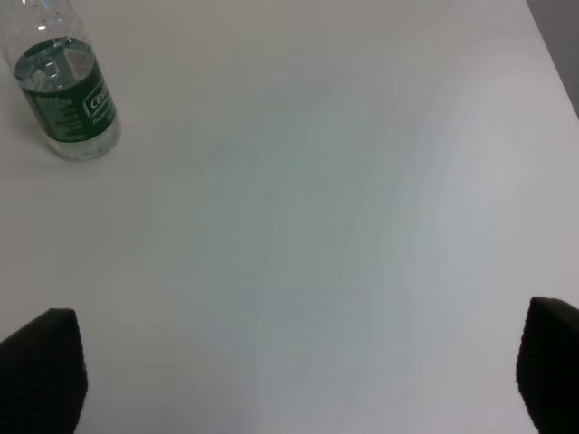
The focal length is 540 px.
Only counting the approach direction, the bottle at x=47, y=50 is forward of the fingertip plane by 28.8 centimetres.
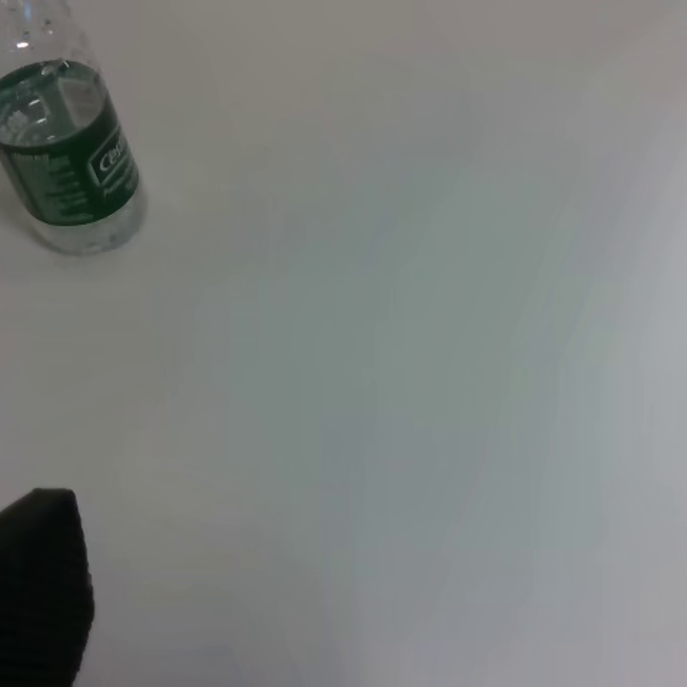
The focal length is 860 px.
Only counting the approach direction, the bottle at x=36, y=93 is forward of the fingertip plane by 28.9 centimetres.
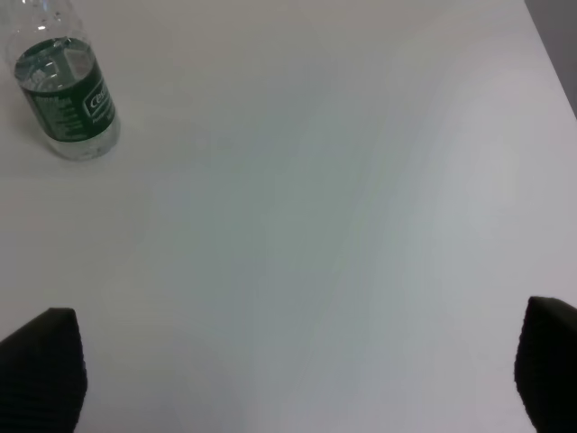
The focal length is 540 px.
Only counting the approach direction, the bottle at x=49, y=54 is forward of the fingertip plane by 28.8 centimetres.
